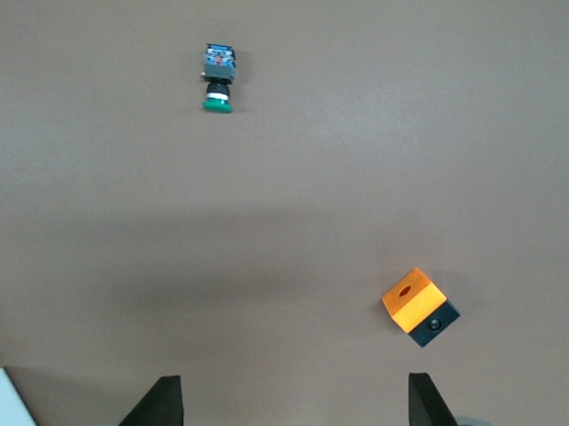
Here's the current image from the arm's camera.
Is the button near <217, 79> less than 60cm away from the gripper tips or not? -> Yes
